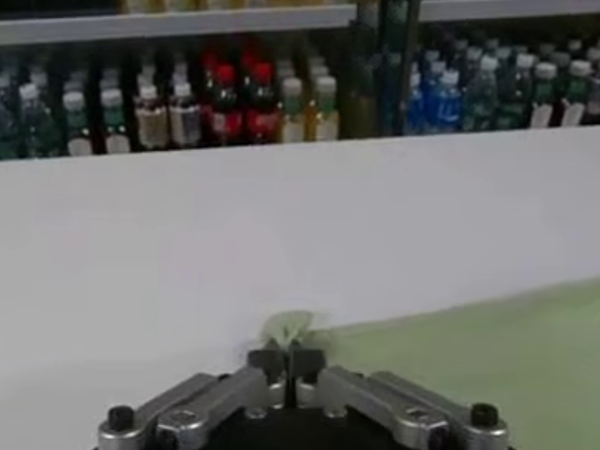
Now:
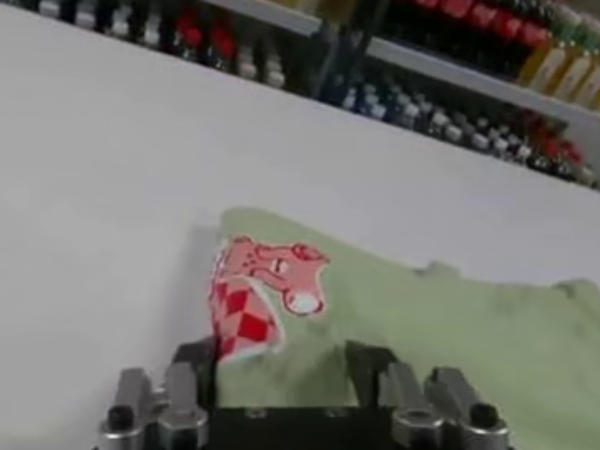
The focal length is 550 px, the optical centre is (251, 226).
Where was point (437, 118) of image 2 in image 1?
[522, 61]
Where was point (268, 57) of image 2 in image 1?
[310, 62]
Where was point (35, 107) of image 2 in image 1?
[27, 317]
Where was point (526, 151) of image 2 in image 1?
out of view
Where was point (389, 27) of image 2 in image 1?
out of view
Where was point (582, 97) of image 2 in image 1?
out of view
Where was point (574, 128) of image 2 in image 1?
out of view
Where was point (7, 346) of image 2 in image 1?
out of view
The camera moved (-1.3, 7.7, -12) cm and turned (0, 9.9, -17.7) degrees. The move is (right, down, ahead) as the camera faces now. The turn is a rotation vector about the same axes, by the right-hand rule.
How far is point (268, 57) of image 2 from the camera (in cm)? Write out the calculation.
In image 1: (310, 62)
Lens distortion: small
Corrected for the turn = (310, 62) rotated by (0, -9.9, 17.7) degrees = (263, 75)
Shift in y = 75 - 57 = 18 px
Pixels from centre = 75 - 226 = -151 px
Depth = (focal length * move down - pixels from centre * move ahead) / shift = (550 * 7.7 - (-151) * (-12)) / 18 = (4235 - 1812) / 18 = 2423 / 18 = 134.6 cm
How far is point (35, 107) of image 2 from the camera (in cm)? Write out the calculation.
In image 1: (27, 317)
Lens distortion: small
Corrected for the turn = (27, 317) rotated by (0, -9.9, 17.7) degrees = (-112, 231)
Shift in x = -112 - 35 = -147 px
Pixels from centre = -112 - 251 = -363 px
Depth = (focal length * move right - pixels from centre * move ahead) / shift = (550 * (-1.3) - (-363) * (-12)) / (-147) = (-715 - 4356) / (-147) = -5071 / (-147) = 34.5 cm
